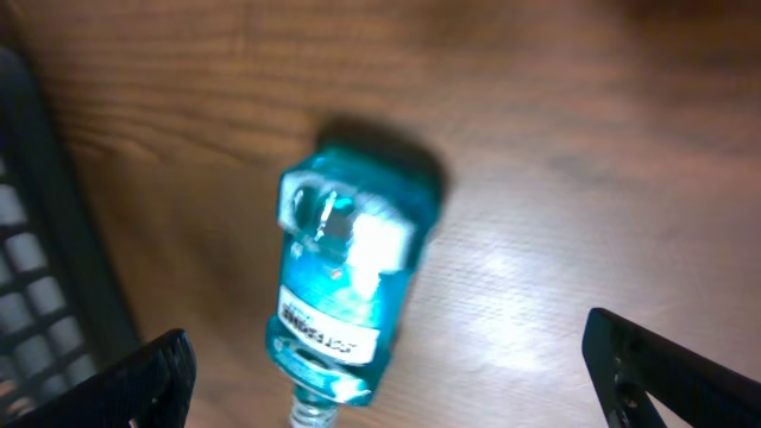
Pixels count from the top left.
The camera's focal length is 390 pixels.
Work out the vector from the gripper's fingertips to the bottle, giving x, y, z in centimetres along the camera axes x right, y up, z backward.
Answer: (-0.8, 3.9, -7.2)
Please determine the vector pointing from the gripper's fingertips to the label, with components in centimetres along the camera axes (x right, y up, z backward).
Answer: (-1.9, -3.0, -10.1)
